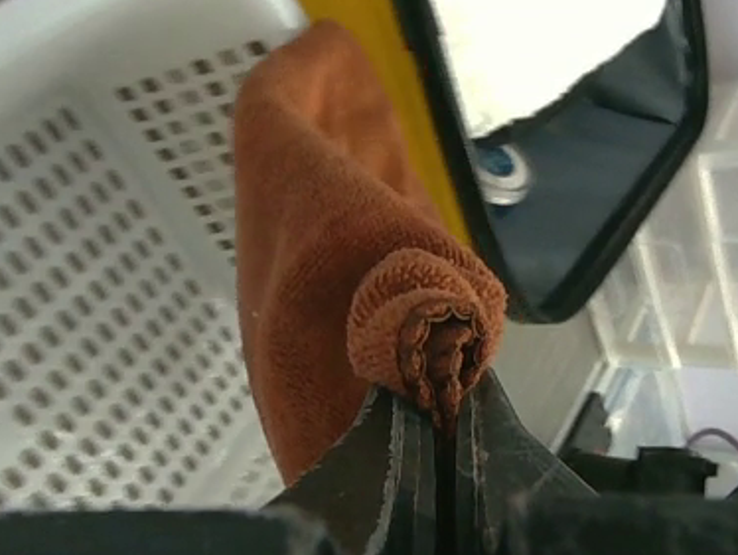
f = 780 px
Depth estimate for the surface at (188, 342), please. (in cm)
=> I'd estimate 39.1 cm.
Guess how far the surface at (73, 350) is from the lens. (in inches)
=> 13.7 in from the camera.
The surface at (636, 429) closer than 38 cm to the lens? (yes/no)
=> no
